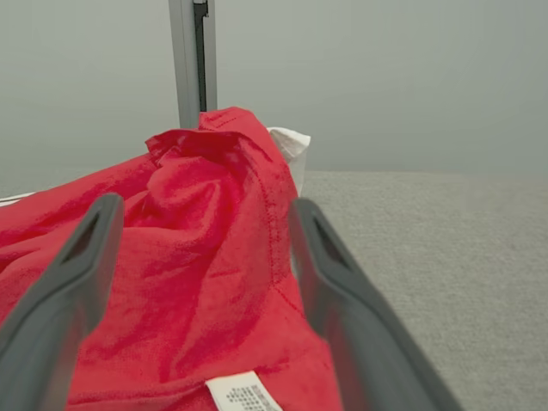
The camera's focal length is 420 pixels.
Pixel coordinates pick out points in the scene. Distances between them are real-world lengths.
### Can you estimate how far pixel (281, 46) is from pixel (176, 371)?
approx 52.2 centimetres

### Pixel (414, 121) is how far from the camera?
Looks like 67.8 centimetres.

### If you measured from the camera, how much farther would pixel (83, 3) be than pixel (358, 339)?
Approximately 49.8 centimetres.

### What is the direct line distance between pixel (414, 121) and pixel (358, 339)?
~65.4 centimetres

